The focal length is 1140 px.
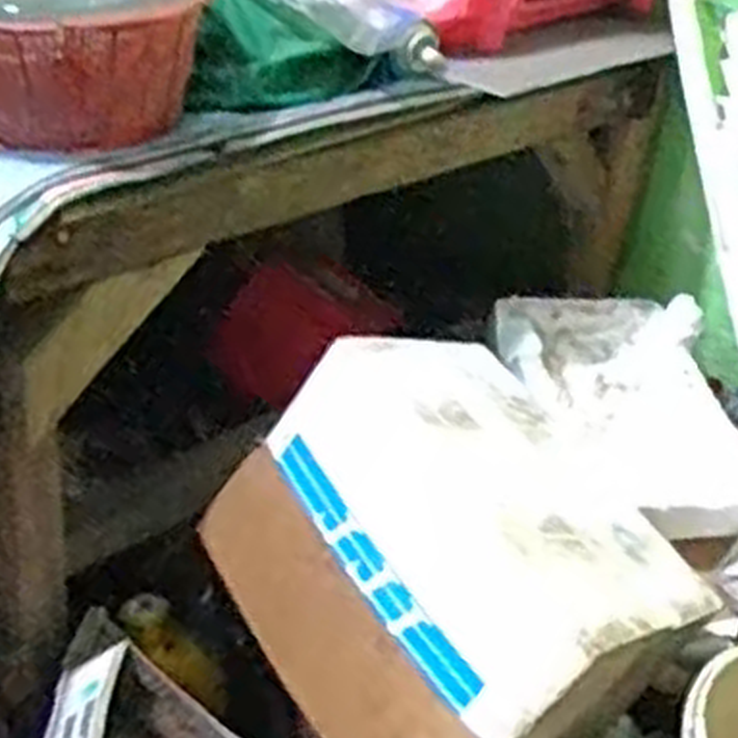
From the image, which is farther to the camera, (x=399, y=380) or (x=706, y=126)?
(x=706, y=126)

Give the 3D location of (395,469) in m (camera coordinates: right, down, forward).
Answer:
(0.017, 0.065, 0.757)

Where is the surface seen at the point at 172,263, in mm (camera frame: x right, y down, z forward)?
(-133, -72, 766)

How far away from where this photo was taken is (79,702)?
2.578 ft

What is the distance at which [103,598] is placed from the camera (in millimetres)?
905

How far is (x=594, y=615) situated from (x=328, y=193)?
0.35 m

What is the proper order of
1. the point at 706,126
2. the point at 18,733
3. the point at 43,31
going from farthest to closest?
the point at 706,126 > the point at 18,733 > the point at 43,31

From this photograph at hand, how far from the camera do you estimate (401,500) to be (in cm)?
75.4

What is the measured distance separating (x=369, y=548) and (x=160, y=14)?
0.36 m

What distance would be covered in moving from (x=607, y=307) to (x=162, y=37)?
1.927ft

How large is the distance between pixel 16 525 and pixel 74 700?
0.436 ft

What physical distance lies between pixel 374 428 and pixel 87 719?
264 mm

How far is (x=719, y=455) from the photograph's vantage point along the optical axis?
3.452ft

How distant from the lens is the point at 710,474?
3.406 feet

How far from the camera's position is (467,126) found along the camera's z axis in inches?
34.92

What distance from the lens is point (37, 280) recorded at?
682 millimetres

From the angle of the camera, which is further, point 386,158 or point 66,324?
point 386,158

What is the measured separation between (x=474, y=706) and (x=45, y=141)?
17.31 inches

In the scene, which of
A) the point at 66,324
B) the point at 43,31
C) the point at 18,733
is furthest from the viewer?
the point at 18,733

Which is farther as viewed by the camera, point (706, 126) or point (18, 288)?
point (706, 126)

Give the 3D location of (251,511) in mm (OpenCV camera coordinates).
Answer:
(-83, 99, 812)

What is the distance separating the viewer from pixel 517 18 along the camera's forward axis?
39.69 inches

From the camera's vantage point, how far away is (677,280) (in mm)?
1202
